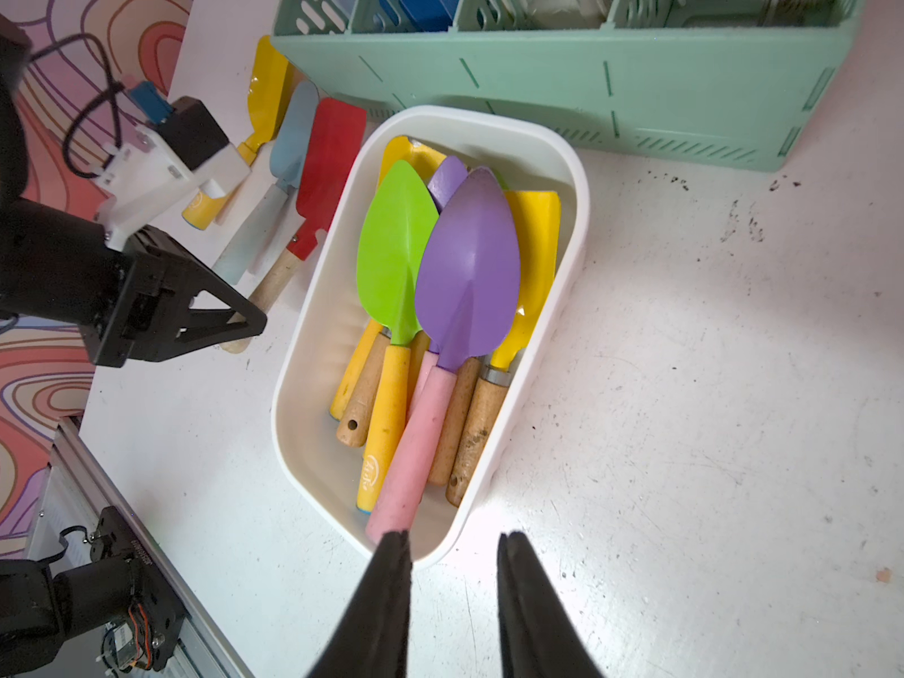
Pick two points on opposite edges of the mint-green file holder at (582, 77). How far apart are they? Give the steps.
Real size: about 32.1 cm
Edge pixels: (317, 85), (828, 85)
Size in pixels = 828 - 317 = 511 px
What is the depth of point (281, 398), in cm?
27.4
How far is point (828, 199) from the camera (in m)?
0.193
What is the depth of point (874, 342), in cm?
18.0
